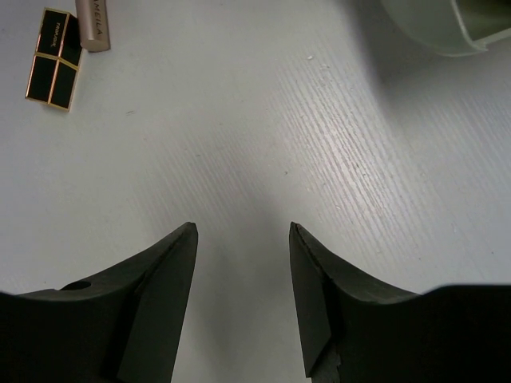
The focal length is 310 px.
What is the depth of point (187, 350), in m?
0.26
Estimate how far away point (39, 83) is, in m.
0.25
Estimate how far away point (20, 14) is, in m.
0.27
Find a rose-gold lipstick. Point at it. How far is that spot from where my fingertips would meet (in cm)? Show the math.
Where the fingertips would meet: pixel (242, 231), depth ≈ 14.9 cm
Rose-gold lipstick: pixel (92, 24), depth ≈ 24.4 cm
Forward = object depth − fingertip depth = 24.4 − 14.9 = 9.5 cm
Right of the fingertips ≈ -12.3 cm
Down from the fingertips ≈ -15.2 cm
Distance = √(forward² + right² + down²) = √(9.5² + (-12.3)² + (-15.2)²) = 21.7 cm
